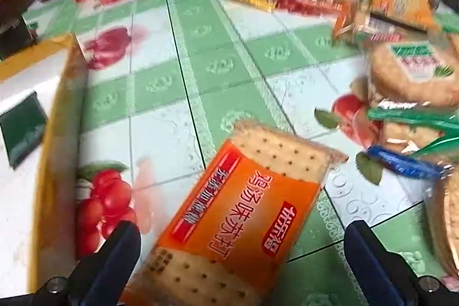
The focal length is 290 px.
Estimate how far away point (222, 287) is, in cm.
11.5
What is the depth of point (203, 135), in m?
0.193
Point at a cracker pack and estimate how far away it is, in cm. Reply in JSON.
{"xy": [220, 255], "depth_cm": 12.3}
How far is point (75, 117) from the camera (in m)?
0.196
